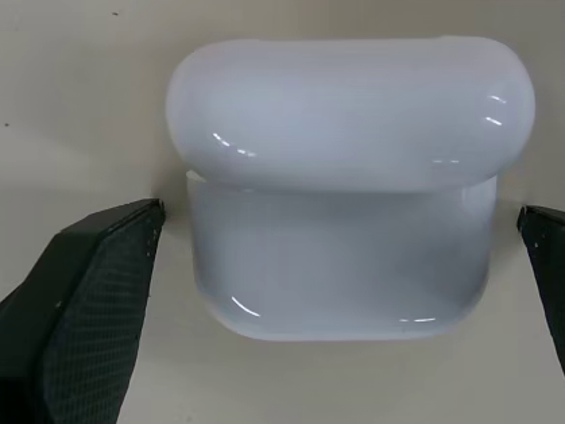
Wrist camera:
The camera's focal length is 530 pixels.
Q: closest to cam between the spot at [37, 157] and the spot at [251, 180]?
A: spot at [251, 180]
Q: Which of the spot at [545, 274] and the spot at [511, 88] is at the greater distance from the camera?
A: spot at [545, 274]
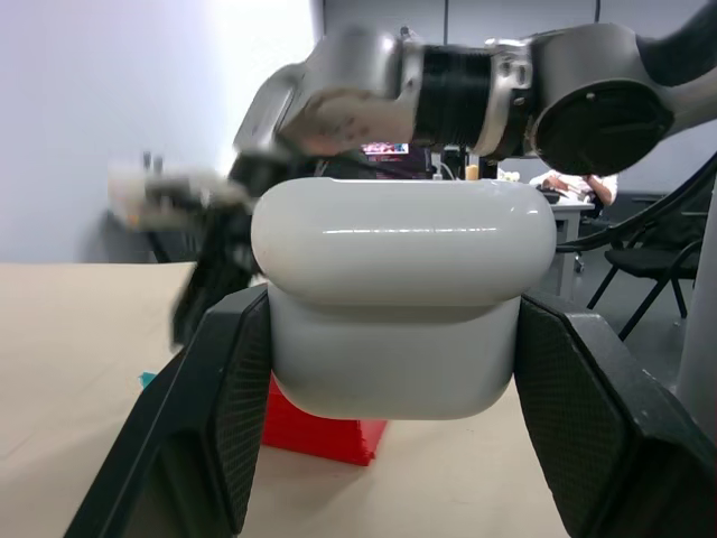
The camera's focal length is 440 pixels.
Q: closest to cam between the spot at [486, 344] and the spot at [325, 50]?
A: spot at [486, 344]
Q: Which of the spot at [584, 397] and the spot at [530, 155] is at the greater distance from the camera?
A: spot at [530, 155]
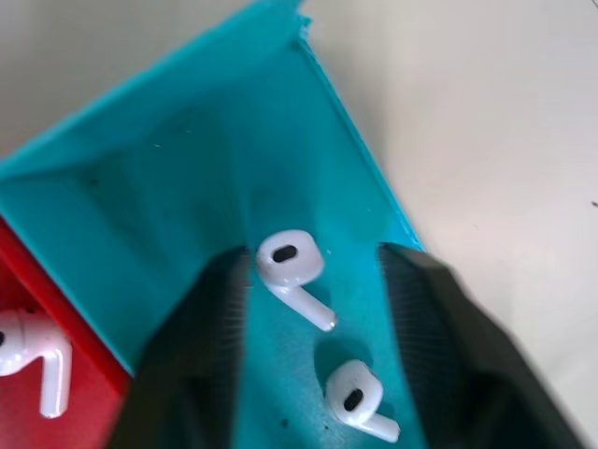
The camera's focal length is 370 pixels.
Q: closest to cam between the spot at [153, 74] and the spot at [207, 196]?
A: spot at [153, 74]
